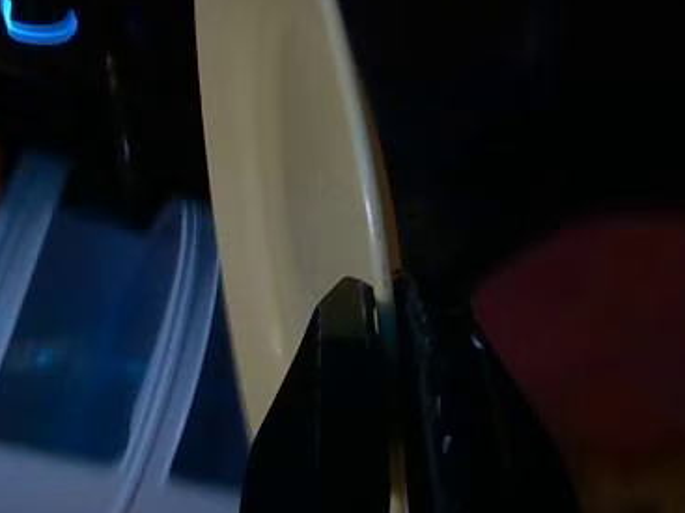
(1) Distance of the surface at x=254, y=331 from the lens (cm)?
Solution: 25.4
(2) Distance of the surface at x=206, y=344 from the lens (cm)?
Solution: 49.7
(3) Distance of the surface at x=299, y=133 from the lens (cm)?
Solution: 20.1
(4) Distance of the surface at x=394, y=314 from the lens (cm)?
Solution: 9.1
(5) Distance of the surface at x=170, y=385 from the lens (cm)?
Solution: 48.5
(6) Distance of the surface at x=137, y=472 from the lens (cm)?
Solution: 47.5
